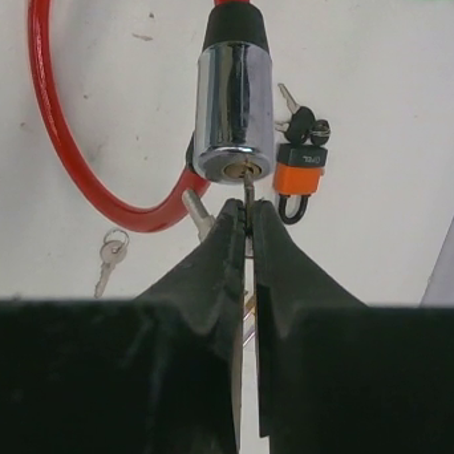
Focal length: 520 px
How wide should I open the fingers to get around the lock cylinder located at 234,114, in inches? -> That'd be about 0.9 in.
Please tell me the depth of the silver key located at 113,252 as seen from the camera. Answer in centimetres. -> About 37.4 cm.
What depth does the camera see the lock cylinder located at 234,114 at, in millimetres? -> 151 mm.
